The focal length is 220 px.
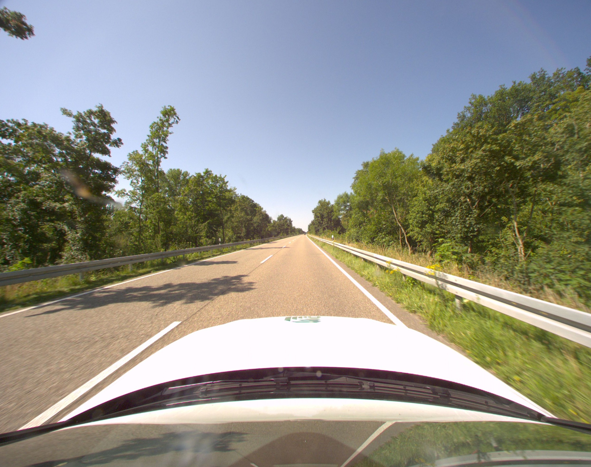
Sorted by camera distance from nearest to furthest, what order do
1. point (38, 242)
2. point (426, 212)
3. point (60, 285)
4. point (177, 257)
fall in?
point (60, 285) < point (426, 212) < point (177, 257) < point (38, 242)

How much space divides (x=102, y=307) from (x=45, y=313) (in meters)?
0.92

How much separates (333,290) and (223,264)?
769 cm

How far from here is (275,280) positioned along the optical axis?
7.20m

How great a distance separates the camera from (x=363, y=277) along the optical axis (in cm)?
747

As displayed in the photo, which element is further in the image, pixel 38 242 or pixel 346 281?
pixel 38 242

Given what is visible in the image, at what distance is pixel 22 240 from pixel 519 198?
2217 cm

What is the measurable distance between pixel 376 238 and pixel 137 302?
46.0 ft

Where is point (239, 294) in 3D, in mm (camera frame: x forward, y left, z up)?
(5691, 1544, -1573)

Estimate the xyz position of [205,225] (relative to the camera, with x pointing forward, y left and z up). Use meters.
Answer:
(33.35, 14.25, 0.95)

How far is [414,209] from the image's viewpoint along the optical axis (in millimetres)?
12329

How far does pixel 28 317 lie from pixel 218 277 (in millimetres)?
4355

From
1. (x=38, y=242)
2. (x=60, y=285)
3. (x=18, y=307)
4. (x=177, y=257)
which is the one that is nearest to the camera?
(x=18, y=307)

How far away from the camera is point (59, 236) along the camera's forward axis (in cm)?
1439

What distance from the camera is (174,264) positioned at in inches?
452

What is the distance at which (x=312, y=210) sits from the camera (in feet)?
250

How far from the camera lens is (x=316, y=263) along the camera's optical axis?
1103 cm

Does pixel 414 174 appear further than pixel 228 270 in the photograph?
Yes

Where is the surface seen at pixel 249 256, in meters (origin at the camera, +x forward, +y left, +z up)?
(15.79, 3.57, -1.69)

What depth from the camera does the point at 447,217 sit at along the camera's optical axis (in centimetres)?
1076

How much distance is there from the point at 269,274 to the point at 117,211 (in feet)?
57.5

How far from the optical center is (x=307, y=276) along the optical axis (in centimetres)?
785

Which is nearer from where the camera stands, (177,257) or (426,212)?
(426,212)
